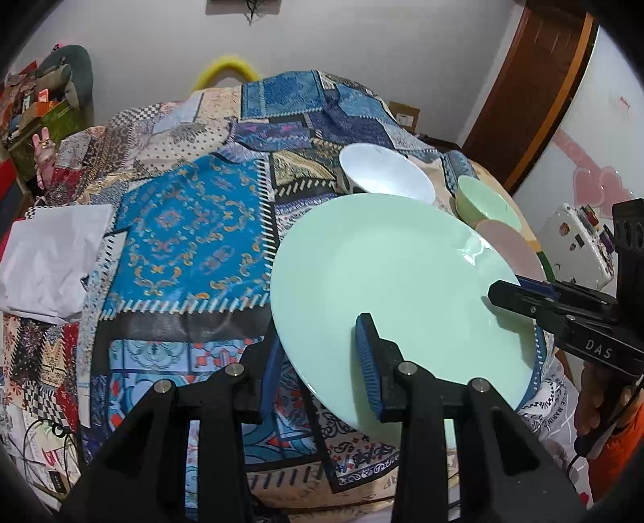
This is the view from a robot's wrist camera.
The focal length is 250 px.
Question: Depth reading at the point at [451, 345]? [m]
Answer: 0.128 m, roughly.

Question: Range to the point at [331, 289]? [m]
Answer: Close to 0.129 m.

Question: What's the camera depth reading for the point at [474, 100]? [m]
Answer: That's 1.631 m.

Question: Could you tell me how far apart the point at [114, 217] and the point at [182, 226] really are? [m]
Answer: Straight line: 0.152 m.

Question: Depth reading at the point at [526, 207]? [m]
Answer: Maybe 1.028 m.

